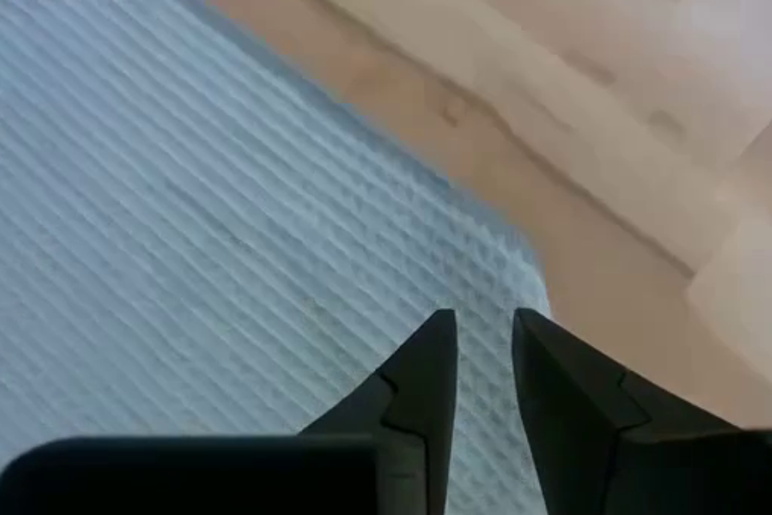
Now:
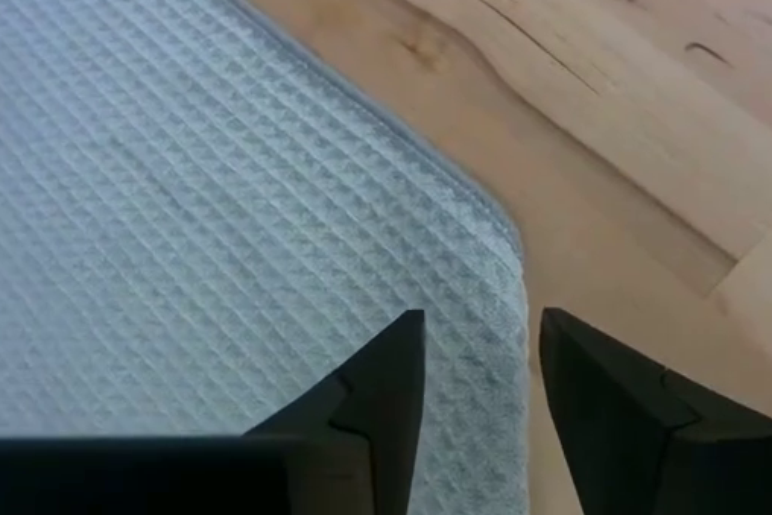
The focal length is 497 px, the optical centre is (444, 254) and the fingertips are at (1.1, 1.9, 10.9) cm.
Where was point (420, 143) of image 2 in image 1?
[454, 188]
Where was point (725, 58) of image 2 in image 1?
[680, 123]
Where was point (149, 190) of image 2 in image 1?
[208, 228]
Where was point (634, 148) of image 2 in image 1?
[618, 190]
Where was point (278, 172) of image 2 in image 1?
[331, 211]
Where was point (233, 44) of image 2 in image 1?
[282, 102]
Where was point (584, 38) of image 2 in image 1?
[577, 106]
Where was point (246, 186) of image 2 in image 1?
[301, 222]
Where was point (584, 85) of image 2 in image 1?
[579, 143]
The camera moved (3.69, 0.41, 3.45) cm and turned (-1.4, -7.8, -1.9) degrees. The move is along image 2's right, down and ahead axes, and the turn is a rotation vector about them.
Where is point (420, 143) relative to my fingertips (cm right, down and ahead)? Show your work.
In image 1: (454, 188)
Lens distortion: small
With the camera's turn undone = (454, 188) rotated by (1.4, 7.8, 1.9) degrees = (525, 176)
Shift in x = 525 - 420 = 105 px
Pixels from centre = 525 - 444 = 81 px
Depth = (focal length × move right - pixels from centre × move ahead) / shift = (497 × 3.69 - 81 × 3.45) / 105 = (1833.93 - 279.45) / 105 = 1554.48 / 105 = 14.8 cm
Right of the camera = (x - centre x) × depth / focal length = (420 - 444) × 14.8 / 497 = -0.7 cm
Down from the camera = (y - centre y) × depth / focal length = (143 - 254) × 14.8 / 497 = -3.3 cm
Offset = (right, down, depth) - fingertips = (-0.7, -3.3, 14.8) - (1.1, 1.9, 10.9) = (-1.8, -5.2, 3.9) cm
If I closed now, would that point be between the fingertips? no
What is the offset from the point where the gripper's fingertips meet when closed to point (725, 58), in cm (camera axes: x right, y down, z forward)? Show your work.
In image 1: (680, 123)
Lens distortion: small
With the camera's turn undone = (680, 123) rotated by (1.4, 7.8, 1.9) degrees = (776, 109)
Shift in x = 776 - 725 = 51 px
Pixels from centre = 776 - 444 = 332 px
Depth = (focal length × move right - pixels from centre × move ahead) / shift = (497 × 3.69 - 332 × 3.45) / 51 = (1833.93 - 1145.4) / 51 = 688.53 / 51 = 13.5 cm
Right of the camera = (x - centre x) × depth / focal length = (725 - 444) × 13.5 / 497 = 7.6 cm
Down from the camera = (y - centre y) × depth / focal length = (58 - 254) × 13.5 / 497 = -5.3 cm
Offset = (right, down, depth) - fingertips = (7.6, -5.3, 13.5) - (1.1, 1.9, 10.9) = (6.5, -7.2, 2.6) cm
If I closed now, would that point be between the fingertips? no
